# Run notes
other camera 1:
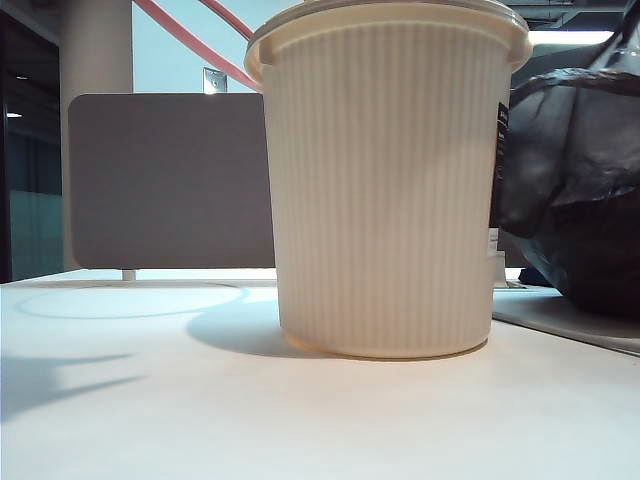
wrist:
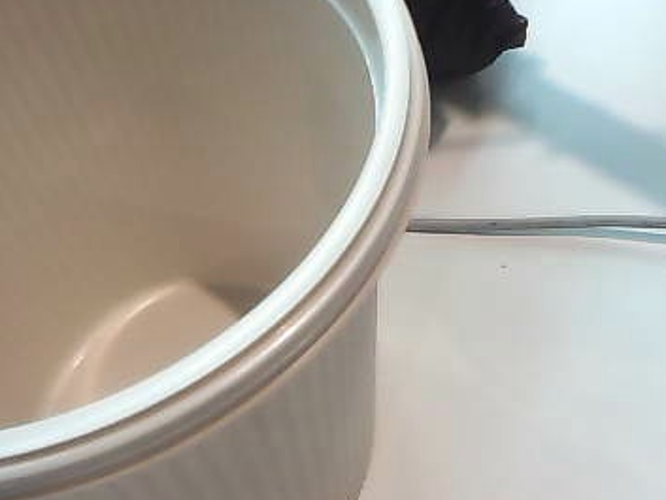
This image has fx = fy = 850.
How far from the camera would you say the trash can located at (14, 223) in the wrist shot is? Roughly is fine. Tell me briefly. Its depth is about 409 millimetres.
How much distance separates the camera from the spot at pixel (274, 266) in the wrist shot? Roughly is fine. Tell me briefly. The camera is 471 millimetres from the spot at pixel (274, 266) in the wrist shot.
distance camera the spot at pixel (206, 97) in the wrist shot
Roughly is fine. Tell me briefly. Estimated at 387 millimetres.
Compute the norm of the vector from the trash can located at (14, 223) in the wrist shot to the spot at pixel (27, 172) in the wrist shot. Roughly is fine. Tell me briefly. Just about 28 millimetres.
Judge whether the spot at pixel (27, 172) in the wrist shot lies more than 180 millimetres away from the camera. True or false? True
